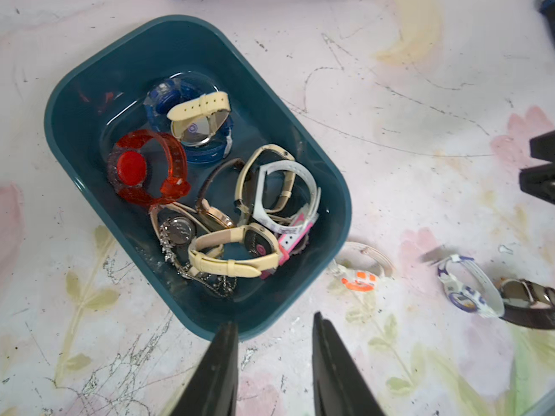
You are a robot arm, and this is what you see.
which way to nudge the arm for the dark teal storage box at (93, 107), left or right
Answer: left
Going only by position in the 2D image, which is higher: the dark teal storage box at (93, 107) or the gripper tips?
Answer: The dark teal storage box at (93, 107).
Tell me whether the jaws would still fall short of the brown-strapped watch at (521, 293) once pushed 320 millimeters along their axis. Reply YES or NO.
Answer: NO.
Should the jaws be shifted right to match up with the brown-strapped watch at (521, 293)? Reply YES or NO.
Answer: YES.
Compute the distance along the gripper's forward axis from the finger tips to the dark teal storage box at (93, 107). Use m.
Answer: 0.198
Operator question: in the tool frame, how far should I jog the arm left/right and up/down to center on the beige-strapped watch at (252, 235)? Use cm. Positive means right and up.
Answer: (-2.0, -6.4)
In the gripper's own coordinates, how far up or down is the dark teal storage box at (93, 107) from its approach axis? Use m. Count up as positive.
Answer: 0.022
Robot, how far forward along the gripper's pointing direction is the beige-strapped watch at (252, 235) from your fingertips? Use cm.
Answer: 13.5
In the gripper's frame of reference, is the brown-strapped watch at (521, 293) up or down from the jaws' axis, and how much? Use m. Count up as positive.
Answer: -0.150
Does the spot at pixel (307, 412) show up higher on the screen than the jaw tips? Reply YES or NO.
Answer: NO.
